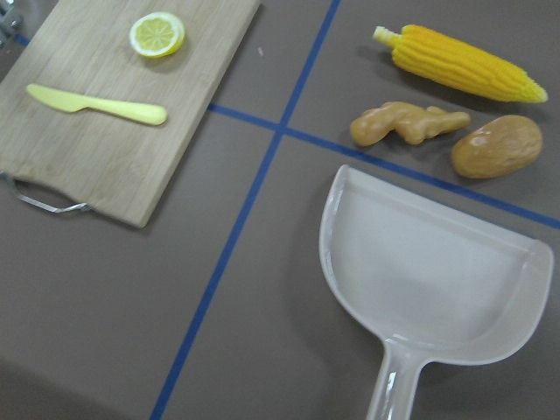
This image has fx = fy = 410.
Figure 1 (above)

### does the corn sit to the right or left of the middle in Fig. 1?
right

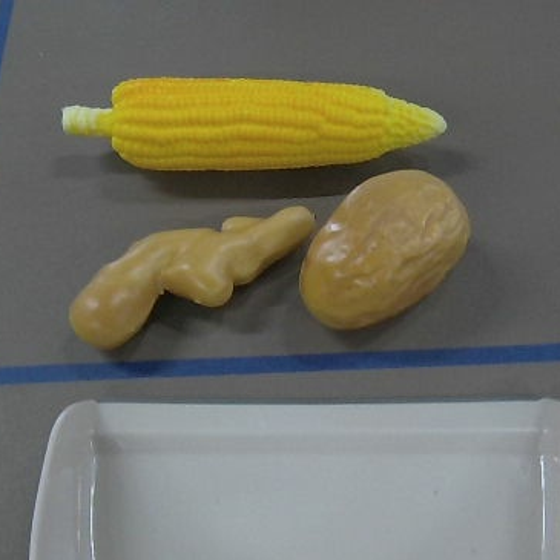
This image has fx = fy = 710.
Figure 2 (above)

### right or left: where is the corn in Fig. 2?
left

